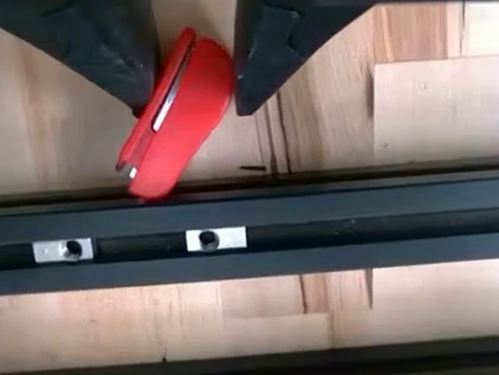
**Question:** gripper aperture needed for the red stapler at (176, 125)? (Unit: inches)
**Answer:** 0.6

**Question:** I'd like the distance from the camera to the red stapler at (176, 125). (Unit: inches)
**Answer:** 3.9

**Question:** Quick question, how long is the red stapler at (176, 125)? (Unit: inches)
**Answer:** 1.6

